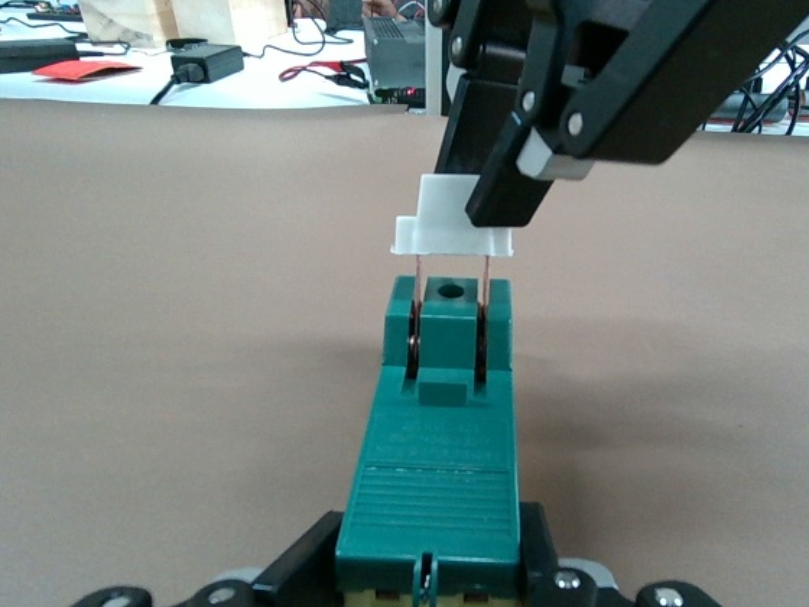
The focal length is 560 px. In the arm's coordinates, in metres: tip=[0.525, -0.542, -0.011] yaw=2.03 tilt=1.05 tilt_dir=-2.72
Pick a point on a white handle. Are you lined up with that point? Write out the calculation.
White handle: at (452, 216)
Going straight down, the gripper lands at: (431, 534)
Offset right in the picture: about 0.004 m
Offset up in the picture: about 0.063 m
Picture right, in the arm's axes = (cos(yaw), sin(yaw)) = (cos(2.03), sin(2.03)) = (-0.443, 0.896)
Picture up, in the arm's axes = (-sin(yaw), cos(yaw)) = (-0.896, -0.443)
Move = offset right * picture right + offset up * picture up = 0.004 * (-0.443, 0.896) + 0.063 * (-0.896, -0.443) = (-0.058, -0.024) m
New position = tip + move = (0.525, -0.542) + (-0.058, -0.024) = (0.467, -0.566) m
Distance to move = sqrt((-0.058)^2 + (-0.024)^2) = 0.063 m
Lined up (within 0.02 m)? 0.063 >= 0.02, so no
